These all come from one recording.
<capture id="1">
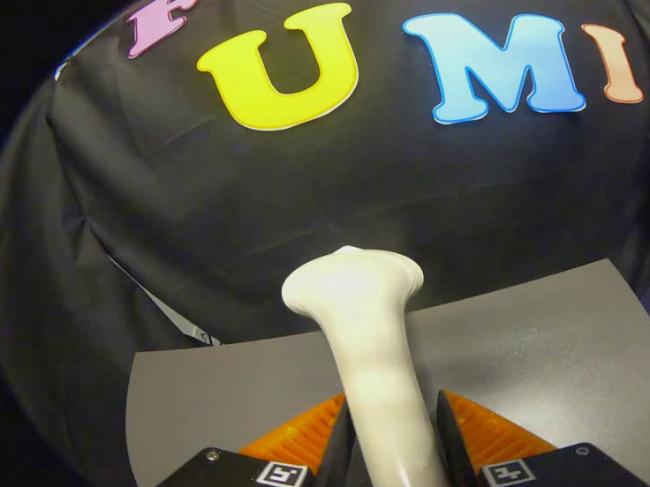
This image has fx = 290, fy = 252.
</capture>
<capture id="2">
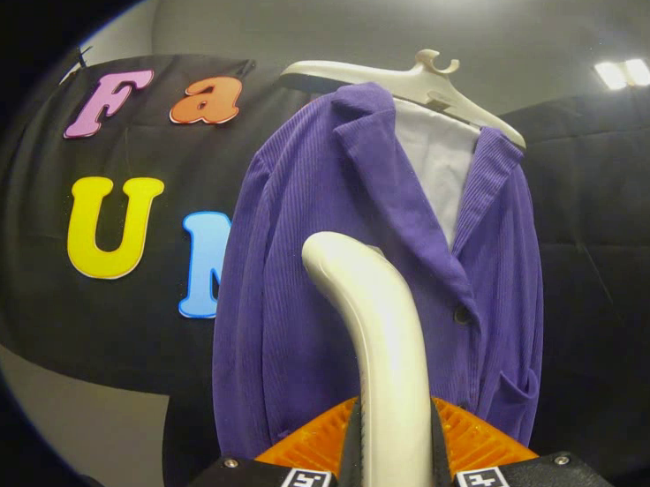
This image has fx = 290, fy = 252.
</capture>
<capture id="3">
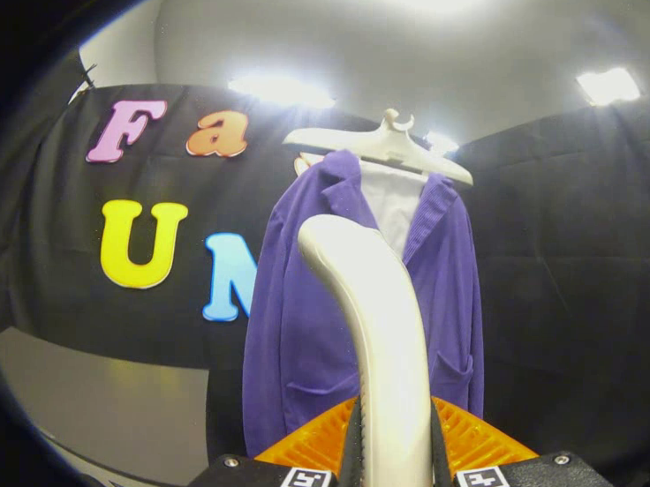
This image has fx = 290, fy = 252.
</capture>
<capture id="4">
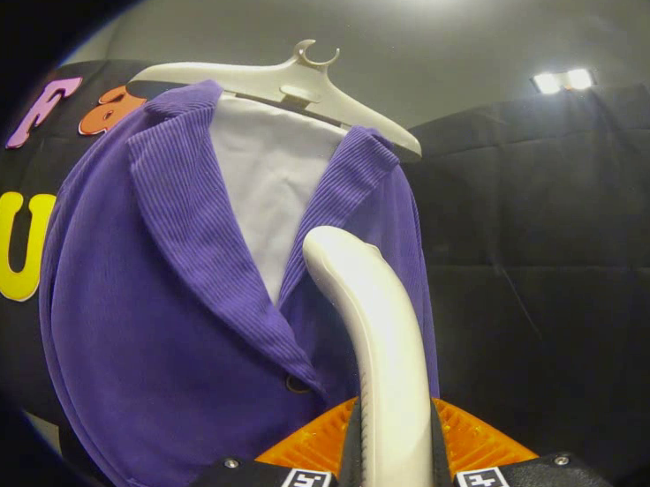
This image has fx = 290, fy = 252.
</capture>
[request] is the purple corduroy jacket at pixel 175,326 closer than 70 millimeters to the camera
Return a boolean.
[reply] False
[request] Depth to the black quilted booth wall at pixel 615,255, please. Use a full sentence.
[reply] In this image, the depth of the black quilted booth wall at pixel 615,255 is roughly 358 millimeters.
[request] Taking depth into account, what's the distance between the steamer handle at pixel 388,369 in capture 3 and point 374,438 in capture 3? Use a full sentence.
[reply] The steamer handle at pixel 388,369 in capture 3 and point 374,438 in capture 3 are 35 millimeters apart.
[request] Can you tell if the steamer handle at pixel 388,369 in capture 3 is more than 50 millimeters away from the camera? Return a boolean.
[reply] True
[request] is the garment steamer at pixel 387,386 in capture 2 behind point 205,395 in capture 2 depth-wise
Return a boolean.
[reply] False
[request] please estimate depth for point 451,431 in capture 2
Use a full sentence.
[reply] The z-distance from the camera to point 451,431 in capture 2 is 84 millimeters.
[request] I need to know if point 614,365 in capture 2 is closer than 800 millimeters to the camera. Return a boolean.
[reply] True
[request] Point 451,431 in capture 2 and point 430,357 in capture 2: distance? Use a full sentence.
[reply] The direct distance between point 451,431 in capture 2 and point 430,357 in capture 2 works out to 163 millimeters.
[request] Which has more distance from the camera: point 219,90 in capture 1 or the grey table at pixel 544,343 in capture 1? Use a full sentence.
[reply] For the grey table at pixel 544,343 in capture 1 versus point 219,90 in capture 1, the deeper object is point 219,90 in capture 1.
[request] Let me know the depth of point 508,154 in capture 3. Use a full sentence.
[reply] Looking through the camera, point 508,154 in capture 3 is about 934 millimeters away.
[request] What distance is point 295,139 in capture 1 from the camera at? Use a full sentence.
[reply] The depth of point 295,139 in capture 1 is 524 millimeters.
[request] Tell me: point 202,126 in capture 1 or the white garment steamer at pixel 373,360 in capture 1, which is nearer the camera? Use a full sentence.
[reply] Of point 202,126 in capture 1 and the white garment steamer at pixel 373,360 in capture 1, the camera is closer to the white garment steamer at pixel 373,360 in capture 1.
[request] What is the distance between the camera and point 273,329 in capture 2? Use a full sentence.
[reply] The z-distance from the camera to point 273,329 in capture 2 is 217 millimeters.
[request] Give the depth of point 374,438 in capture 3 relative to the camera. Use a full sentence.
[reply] The depth of point 374,438 in capture 3 is 90 millimeters.
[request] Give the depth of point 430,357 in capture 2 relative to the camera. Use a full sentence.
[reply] From the lens, point 430,357 in capture 2 is about 236 millimeters away.
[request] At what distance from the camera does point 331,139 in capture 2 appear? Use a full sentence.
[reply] From the look of it, point 331,139 in capture 2 is 250 millimeters from the camera.
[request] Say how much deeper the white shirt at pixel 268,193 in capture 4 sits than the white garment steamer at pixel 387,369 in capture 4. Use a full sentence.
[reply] Subtracting the depth of the white garment steamer at pixel 387,369 in capture 4 from that of the white shirt at pixel 268,193 in capture 4 gives 126 millimeters.
